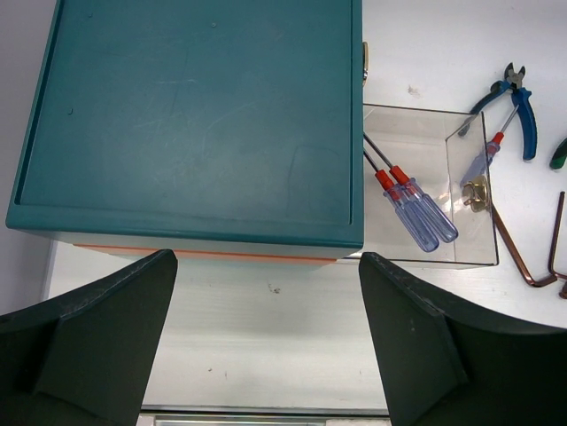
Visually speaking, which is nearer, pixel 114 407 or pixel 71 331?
pixel 71 331

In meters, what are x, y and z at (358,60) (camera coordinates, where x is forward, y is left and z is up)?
(0.250, -0.057, 0.115)

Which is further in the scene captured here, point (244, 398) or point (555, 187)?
point (555, 187)

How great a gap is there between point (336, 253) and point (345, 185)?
0.050 metres

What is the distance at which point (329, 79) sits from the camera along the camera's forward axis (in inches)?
9.68

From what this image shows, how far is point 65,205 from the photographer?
8.43 inches

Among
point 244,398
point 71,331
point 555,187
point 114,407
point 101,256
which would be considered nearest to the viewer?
point 71,331

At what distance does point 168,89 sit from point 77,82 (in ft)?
0.202

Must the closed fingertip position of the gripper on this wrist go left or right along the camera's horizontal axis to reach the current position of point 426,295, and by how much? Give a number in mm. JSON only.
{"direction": "right", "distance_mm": 45}

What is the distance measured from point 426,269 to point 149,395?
1.242 ft

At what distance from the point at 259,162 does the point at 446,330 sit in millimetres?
172

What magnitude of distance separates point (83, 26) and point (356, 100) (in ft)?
0.658

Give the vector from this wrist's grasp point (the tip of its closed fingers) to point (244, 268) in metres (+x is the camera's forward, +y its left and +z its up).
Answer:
(0.293, 0.040, -0.046)

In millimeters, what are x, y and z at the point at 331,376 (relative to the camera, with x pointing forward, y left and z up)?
(420, -64, -192)

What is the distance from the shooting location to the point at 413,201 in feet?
1.213

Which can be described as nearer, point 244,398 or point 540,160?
point 244,398

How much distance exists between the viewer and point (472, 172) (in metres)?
0.367

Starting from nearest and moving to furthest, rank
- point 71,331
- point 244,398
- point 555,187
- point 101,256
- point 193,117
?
point 71,331 → point 193,117 → point 244,398 → point 101,256 → point 555,187

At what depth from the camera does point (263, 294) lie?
437 millimetres

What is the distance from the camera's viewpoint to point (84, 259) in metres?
0.443

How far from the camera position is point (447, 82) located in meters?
0.518

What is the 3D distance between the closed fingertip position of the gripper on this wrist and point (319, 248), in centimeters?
8.7

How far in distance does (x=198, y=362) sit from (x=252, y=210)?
0.276 metres

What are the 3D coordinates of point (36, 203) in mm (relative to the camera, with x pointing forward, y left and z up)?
(213, 151, 10)

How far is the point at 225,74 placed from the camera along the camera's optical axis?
9.52 inches

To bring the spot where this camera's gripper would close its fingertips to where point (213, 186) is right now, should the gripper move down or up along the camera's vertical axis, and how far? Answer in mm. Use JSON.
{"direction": "up", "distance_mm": 38}

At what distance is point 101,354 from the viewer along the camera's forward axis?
88 mm
